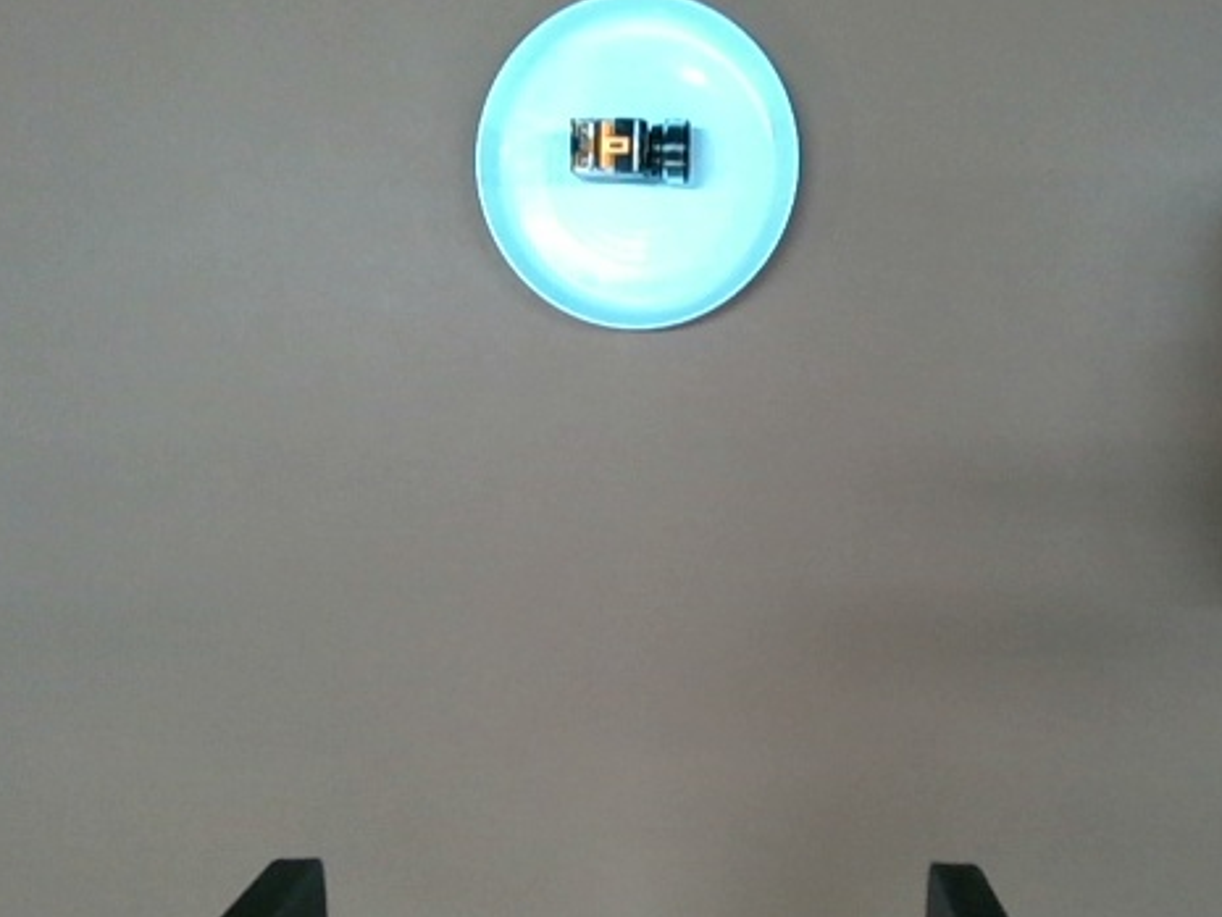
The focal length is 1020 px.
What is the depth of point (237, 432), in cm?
64.2
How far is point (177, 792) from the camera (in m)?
0.693
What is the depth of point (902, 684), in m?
0.649
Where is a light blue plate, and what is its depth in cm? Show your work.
Position in the image: (626, 258)
Edge pixels: (476, 158), (797, 158)
Span in pixels = 797 - 476 = 321 px
Physical span: about 18.5 cm
Depth = focal length * physical span / span in pixels = 1020 * 18.5 / 321 = 58.8 cm
